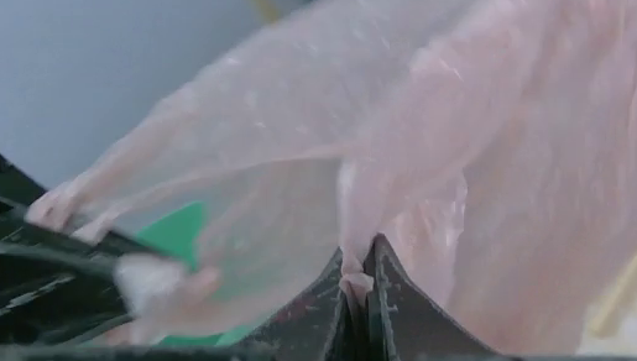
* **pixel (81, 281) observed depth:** 7 inches
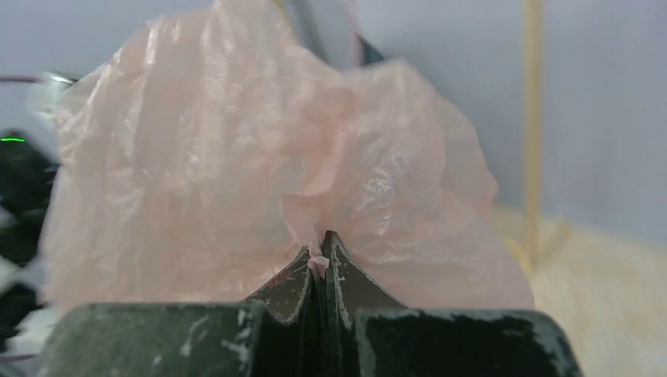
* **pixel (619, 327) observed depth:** 20 inches
